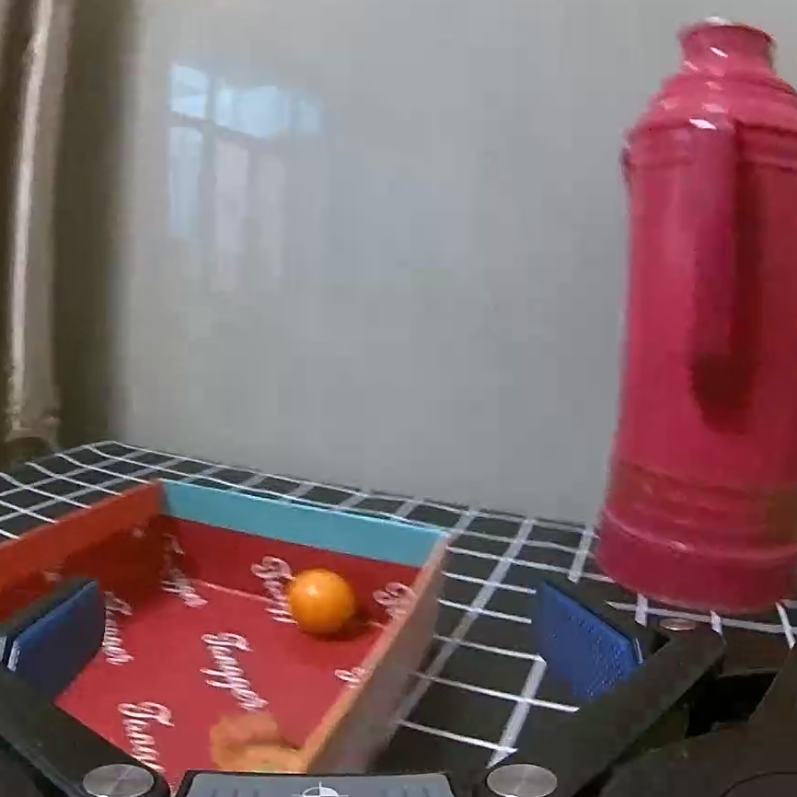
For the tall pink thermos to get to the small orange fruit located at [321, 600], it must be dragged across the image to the left.
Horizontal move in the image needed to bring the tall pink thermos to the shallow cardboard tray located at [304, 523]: left.
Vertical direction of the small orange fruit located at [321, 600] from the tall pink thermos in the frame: down
